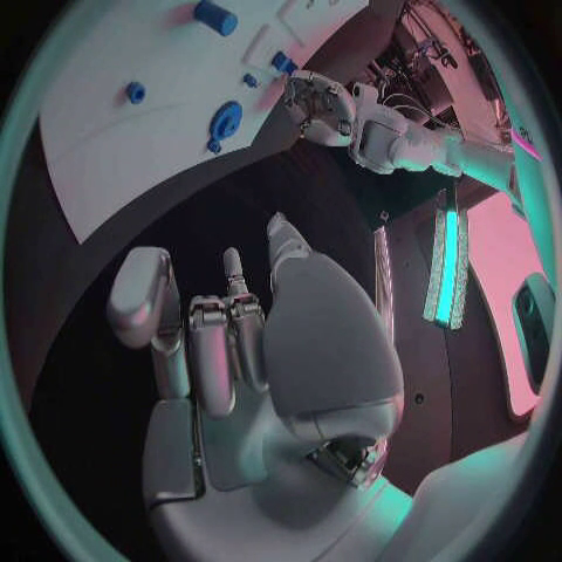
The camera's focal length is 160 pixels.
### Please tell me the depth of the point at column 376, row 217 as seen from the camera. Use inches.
87.2 in

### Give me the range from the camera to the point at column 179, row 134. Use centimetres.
15.2 cm

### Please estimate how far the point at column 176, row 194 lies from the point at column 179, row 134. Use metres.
0.149 m

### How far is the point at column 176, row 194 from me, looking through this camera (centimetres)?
27.5 cm

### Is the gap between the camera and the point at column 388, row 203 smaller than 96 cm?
nope

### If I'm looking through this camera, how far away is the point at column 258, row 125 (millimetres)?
304 mm

